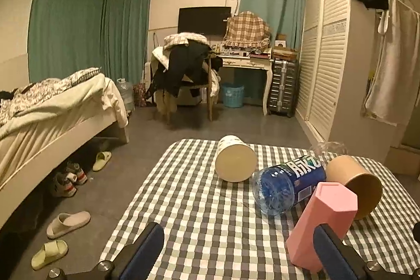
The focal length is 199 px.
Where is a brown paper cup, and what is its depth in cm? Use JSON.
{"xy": [358, 184], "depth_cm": 31.0}
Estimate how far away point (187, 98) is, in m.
2.308
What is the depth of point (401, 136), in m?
1.248
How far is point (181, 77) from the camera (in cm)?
147.0
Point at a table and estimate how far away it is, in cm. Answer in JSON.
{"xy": [213, 240], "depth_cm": 24.0}
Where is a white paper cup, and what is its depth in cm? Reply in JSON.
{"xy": [234, 162], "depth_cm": 33.1}
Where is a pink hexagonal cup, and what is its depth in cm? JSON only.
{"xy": [324, 209], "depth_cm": 17.4}
